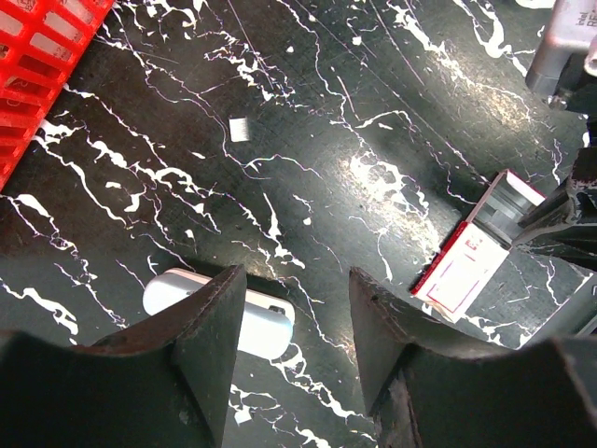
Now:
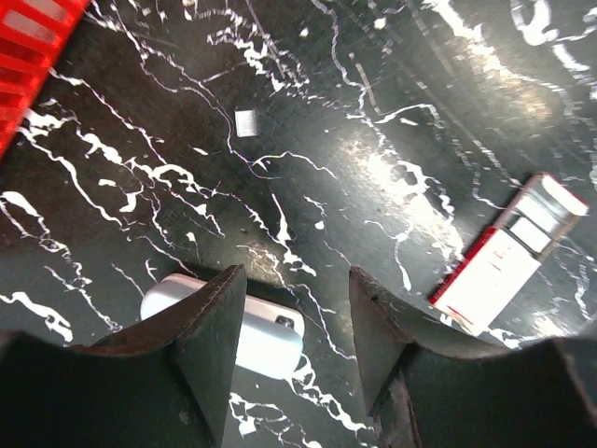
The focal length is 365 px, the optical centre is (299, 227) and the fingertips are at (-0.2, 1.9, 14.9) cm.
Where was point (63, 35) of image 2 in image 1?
[77, 53]
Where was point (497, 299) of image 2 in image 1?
[473, 287]
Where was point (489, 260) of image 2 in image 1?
[463, 252]
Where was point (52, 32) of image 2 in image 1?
[68, 51]
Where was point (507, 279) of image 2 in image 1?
[481, 269]
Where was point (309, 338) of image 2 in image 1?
[299, 327]
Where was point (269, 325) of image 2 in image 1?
[262, 311]
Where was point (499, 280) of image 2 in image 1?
[474, 270]
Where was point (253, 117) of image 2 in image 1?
[245, 124]
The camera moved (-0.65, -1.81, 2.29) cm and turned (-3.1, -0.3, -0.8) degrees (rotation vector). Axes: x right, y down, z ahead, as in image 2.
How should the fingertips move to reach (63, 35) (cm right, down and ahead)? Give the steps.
In image 1: (77, 53)
Lens distortion: small
Corrected for the turn = (77, 53) rotated by (3.1, 0.3, 0.8) degrees = (76, 26)
Shift in x = 76 - 63 = 13 px
Pixels from centre = 76 - 299 = -223 px
Depth = (focal length · move right - pixels from centre · move ahead) / shift = (365 · (-0.65) - (-223) · 2.29) / 13 = (-237.25 - (-510.67)) / 13 = 273.42 / 13 = 21.0 cm
Right of the camera ≈ -13.7 cm
Down from the camera ≈ -11.2 cm
Offset = (right, down, depth) - fingertips = (-13.7, -11.2, 21.0) - (-0.2, 1.9, 14.9) = (-13.5, -13.1, 6.1) cm
Is that point where the fingertips would close? no
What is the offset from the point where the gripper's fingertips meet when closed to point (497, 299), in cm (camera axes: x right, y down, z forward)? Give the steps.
In image 1: (473, 287)
Lens distortion: small
Corrected for the turn = (473, 287) rotated by (3.1, 0.3, 0.8) degrees = (473, 269)
Shift in y = 269 - 299 = -30 px
Pixels from centre = 269 - 227 = 42 px
Depth = (focal length · move down - pixels from centre · move ahead) / shift = (365 · (-1.81) - 42 · 2.29) / (-30) = (-660.65 - 96.18) / (-30) = -756.83 / (-30) = 25.2 cm
Right of the camera = (x - centre x) · depth / focal length = (497 - 299) · 25.2 / 365 = 13.7 cm
Down from the camera = (y - centre y) · depth / focal length = (299 - 227) · 25.2 / 365 = 5.0 cm
Offset = (right, down, depth) - fingertips = (13.7, 5.0, 25.2) - (-0.2, 1.9, 14.9) = (13.9, 3.1, 10.3) cm
Is that point where the fingertips would close? no
